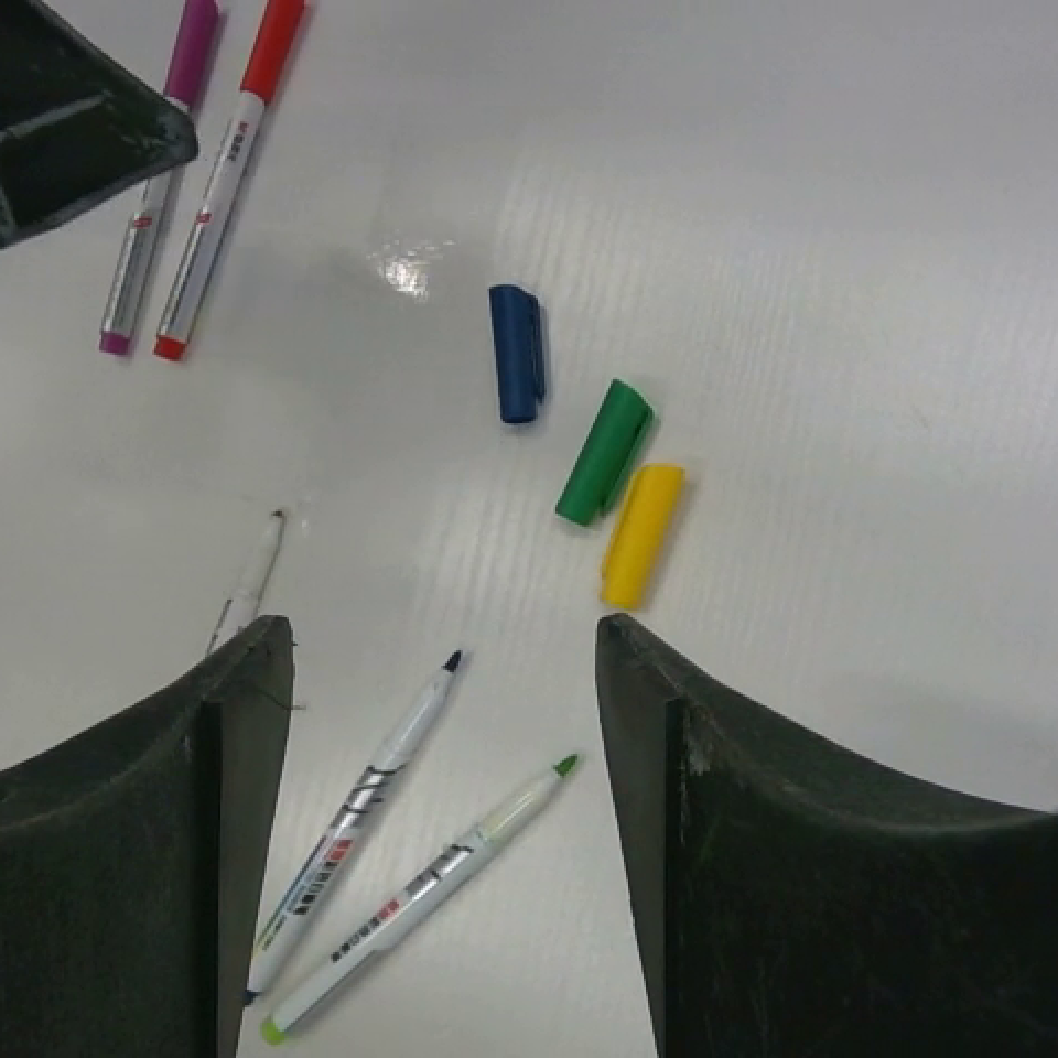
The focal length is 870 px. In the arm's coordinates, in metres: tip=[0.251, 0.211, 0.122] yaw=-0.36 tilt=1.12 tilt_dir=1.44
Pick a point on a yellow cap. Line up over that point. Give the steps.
Yellow cap: pixel (657, 486)
Where the gripper would land: (607, 654)
Error right in the image: about 0.019 m
Error up in the image: about 0.045 m
Image right, in the arm's axes = (cos(yaw), sin(yaw)) = (cos(-0.36), sin(-0.36)) = (0.936, -0.352)
Image up, in the arm's axes = (-sin(yaw), cos(yaw)) = (0.352, 0.936)
Move = error right * image right + error up * image up = 0.019 * (0.936, -0.352) + 0.045 * (0.352, 0.936) = (0.034, 0.035) m
Target = tip + move = (0.251, 0.211) + (0.034, 0.035) = (0.285, 0.246) m
Distance to move = sqrt(0.034^2 + 0.035^2) = 0.049 m
Lined up before the move (within 0.02 m)? 0.049 >= 0.02, so no
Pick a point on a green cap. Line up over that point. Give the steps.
Green cap: pixel (622, 424)
Where the gripper would land: (607, 654)
Error right in the image: about 0.010 m
Error up in the image: about 0.064 m
Image right, in the arm's axes = (cos(yaw), sin(yaw)) = (cos(-0.36), sin(-0.36)) = (0.936, -0.352)
Image up, in the arm's axes = (-sin(yaw), cos(yaw)) = (0.352, 0.936)
Move = error right * image right + error up * image up = 0.010 * (0.936, -0.352) + 0.064 * (0.352, 0.936) = (0.032, 0.056) m
Target = tip + move = (0.251, 0.211) + (0.032, 0.056) = (0.283, 0.267) m
Distance to move = sqrt(0.032^2 + 0.056^2) = 0.064 m
Lined up before the move (within 0.02 m)? 0.064 >= 0.02, so no
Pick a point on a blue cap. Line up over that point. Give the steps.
Blue cap: pixel (514, 309)
Where the gripper would land: (607, 654)
Error right in the image: about -0.019 m
Error up in the image: about 0.103 m
Image right, in the arm's axes = (cos(yaw), sin(yaw)) = (cos(-0.36), sin(-0.36)) = (0.936, -0.352)
Image up, in the arm's axes = (-sin(yaw), cos(yaw)) = (0.352, 0.936)
Move = error right * image right + error up * image up = -0.019 * (0.936, -0.352) + 0.103 * (0.352, 0.936) = (0.018, 0.103) m
Target = tip + move = (0.251, 0.211) + (0.018, 0.103) = (0.269, 0.314) m
Distance to move = sqrt(0.018^2 + 0.103^2) = 0.105 m
Lined up before the move (within 0.02 m)? 0.105 >= 0.02, so no
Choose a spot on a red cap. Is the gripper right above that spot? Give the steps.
Red cap: pixel (254, 82)
Where the gripper would land: (607, 654)
Error right in the image: about -0.116 m
Error up in the image: about 0.209 m
Image right, in the arm's axes = (cos(yaw), sin(yaw)) = (cos(-0.36), sin(-0.36)) = (0.936, -0.352)
Image up, in the arm's axes = (-sin(yaw), cos(yaw)) = (0.352, 0.936)
Move = error right * image right + error up * image up = -0.116 * (0.936, -0.352) + 0.209 * (0.352, 0.936) = (-0.035, 0.236) m
Target = tip + move = (0.251, 0.211) + (-0.035, 0.236) = (0.216, 0.447) m
Distance to move = sqrt((-0.035)^2 + 0.236^2) = 0.239 m
Lined up (within 0.02 m)? 0.239 >= 0.02, so no
